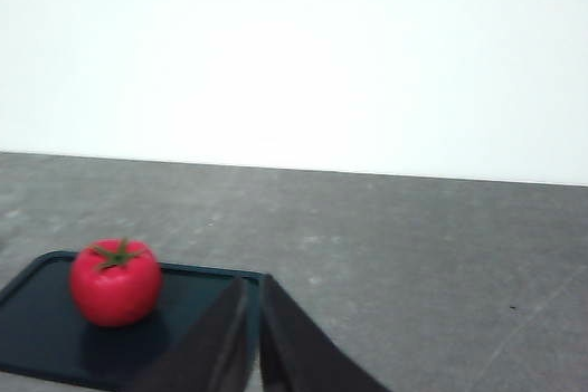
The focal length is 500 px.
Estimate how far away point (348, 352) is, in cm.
42.9
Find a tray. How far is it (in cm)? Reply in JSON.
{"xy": [19, 334], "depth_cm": 45.5}
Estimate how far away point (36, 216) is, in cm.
66.8
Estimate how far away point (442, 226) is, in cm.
61.5
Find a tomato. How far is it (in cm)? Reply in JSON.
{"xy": [115, 281], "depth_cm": 43.2}
